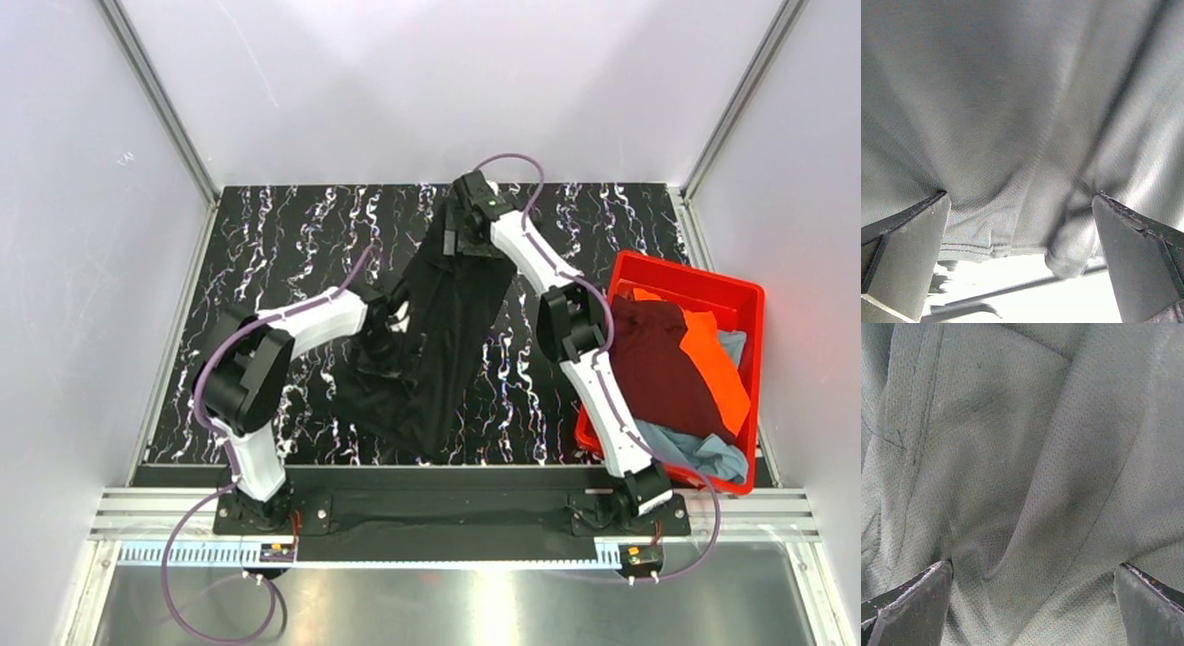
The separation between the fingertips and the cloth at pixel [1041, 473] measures 0.044 m.
